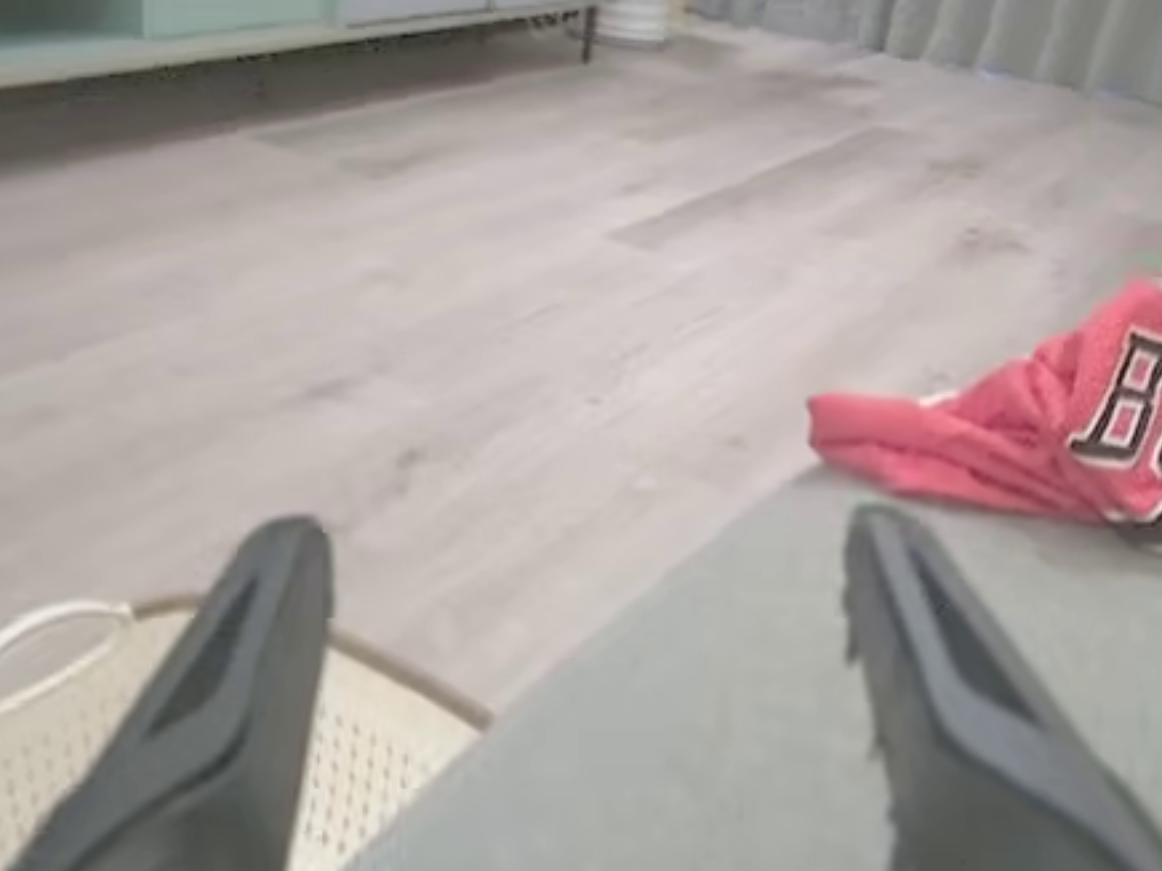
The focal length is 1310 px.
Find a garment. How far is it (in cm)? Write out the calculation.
Pixel: (1142, 427)
Endpoints: (1115, 296), (1115, 523)
Apparent size = 523 − 296 = 227 px
Physical size ≈ 8.4 cm
Distance = focal length × physical size ÷ apparent size = 1310 × 8.4 ÷ 227 = 48.5 cm
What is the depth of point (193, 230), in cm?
180.2
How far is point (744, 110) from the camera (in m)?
2.932
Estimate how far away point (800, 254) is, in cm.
200.1
